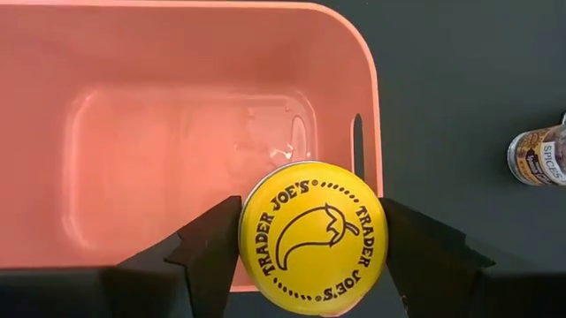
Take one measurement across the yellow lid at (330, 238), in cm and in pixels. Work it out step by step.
Physical size ≈ 4.6 cm
Endpoints: (240, 235), (385, 241)
Size in the image = √((385 - 240)² + (241 - 235)²) = 145 px
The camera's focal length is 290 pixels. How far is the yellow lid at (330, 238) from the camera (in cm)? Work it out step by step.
Depth = focal length × physical size / size in the image = 290 × 4.6 / 145 = 9.2 cm
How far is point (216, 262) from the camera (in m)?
0.076
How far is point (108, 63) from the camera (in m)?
0.176
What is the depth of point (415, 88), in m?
0.218
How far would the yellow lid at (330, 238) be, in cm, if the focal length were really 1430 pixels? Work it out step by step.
Depth = focal length × physical size / size in the image = 1430 × 4.6 / 145 = 45.4 cm
